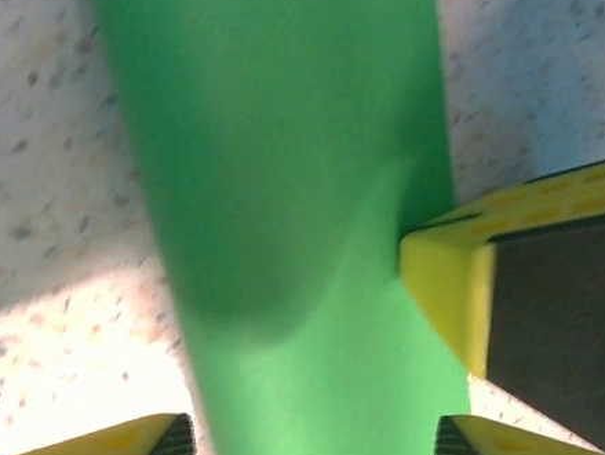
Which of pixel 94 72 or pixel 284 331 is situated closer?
pixel 94 72

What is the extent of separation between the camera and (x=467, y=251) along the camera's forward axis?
4.63 inches

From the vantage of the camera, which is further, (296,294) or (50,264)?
(296,294)

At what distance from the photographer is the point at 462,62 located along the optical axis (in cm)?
14.8

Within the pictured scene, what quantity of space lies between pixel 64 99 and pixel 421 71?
0.289 feet

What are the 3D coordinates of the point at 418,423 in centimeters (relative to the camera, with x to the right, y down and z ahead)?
(3.7, 6.3, 16.8)

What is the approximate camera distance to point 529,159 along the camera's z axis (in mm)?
165

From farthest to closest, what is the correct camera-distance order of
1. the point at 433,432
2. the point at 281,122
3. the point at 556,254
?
the point at 433,432 > the point at 281,122 > the point at 556,254

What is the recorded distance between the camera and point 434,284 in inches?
5.28

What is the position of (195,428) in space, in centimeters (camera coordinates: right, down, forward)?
(-2.8, 5.3, 13.9)

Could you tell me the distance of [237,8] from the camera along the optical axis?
11.8cm

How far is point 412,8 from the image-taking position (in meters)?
0.138

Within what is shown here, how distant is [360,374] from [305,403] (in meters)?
0.018

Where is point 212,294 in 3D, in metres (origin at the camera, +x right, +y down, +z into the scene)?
(-0.022, 0.016, 0.130)

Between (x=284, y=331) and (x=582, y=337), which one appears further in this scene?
(x=284, y=331)

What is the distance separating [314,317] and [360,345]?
0.019 meters

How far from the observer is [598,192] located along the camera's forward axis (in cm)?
12.0

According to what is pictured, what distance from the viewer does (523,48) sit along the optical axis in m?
0.156

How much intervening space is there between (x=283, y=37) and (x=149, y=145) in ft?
0.128

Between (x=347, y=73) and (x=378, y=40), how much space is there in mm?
12

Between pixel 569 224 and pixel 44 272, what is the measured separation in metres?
0.111

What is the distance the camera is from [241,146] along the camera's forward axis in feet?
0.408

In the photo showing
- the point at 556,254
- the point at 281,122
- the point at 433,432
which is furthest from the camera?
the point at 433,432
